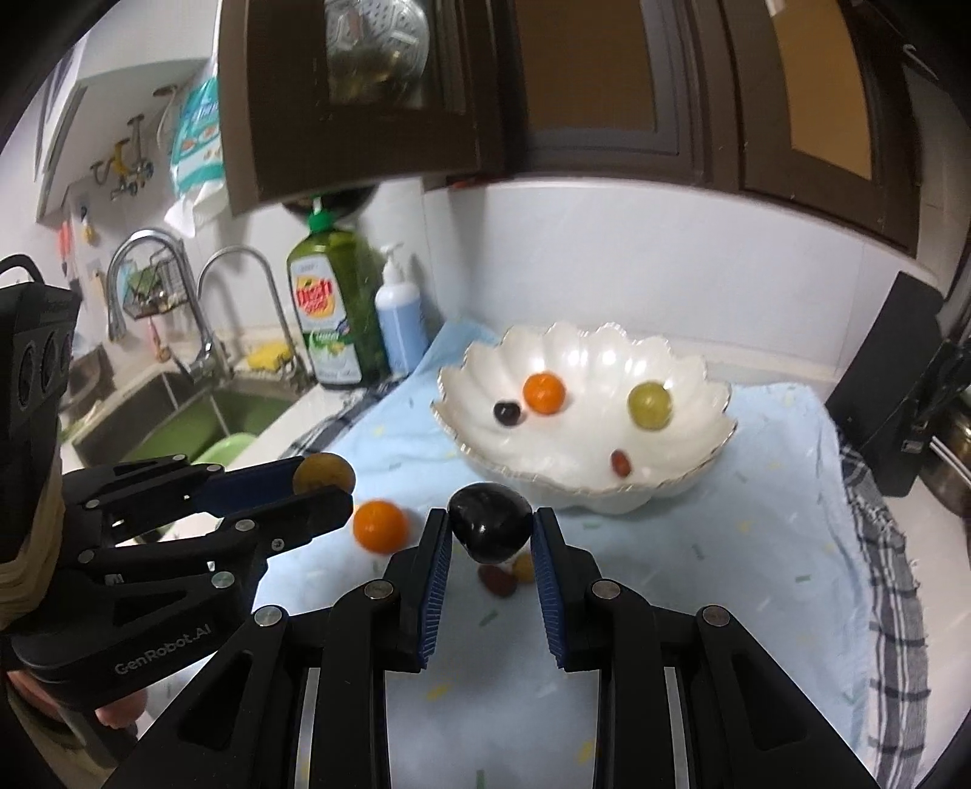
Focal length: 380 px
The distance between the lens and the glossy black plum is 0.110 m.
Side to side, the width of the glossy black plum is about 0.024 m.
